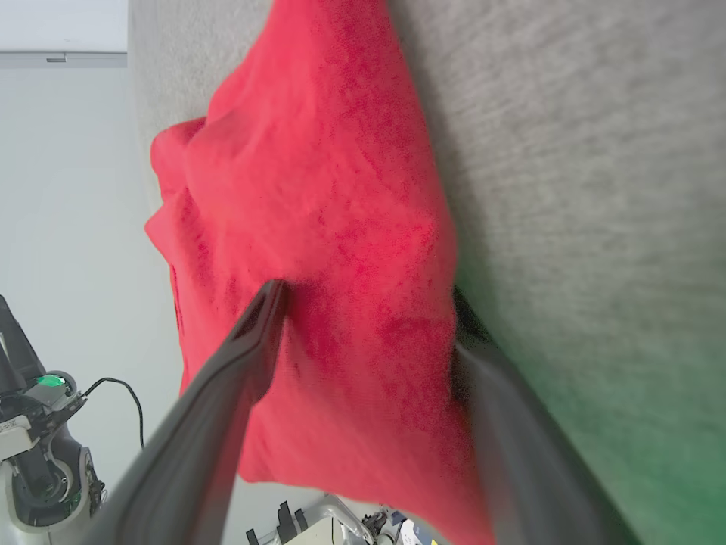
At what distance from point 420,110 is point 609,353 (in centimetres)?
5.8

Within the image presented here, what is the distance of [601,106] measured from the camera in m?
0.053

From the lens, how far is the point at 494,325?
83 mm

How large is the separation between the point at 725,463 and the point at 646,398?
0.045 feet

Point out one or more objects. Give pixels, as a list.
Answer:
- garment (309, 166)

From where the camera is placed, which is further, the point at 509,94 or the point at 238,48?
the point at 238,48

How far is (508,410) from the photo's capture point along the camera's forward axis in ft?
0.228

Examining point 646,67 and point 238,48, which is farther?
point 238,48

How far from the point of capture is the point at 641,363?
0.062 m

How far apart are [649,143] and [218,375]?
8.2cm

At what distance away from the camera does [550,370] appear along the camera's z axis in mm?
76

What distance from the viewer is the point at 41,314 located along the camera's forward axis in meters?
0.732

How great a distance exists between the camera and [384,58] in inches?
2.96

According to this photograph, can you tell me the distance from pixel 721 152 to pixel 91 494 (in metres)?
0.416

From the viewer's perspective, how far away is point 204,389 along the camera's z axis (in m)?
0.071

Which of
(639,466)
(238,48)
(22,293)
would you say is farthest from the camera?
(22,293)

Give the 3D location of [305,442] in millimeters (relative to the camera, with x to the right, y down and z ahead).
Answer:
(-19, 57, 125)

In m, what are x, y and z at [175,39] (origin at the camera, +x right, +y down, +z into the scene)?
(-0.093, -0.115, 0.177)
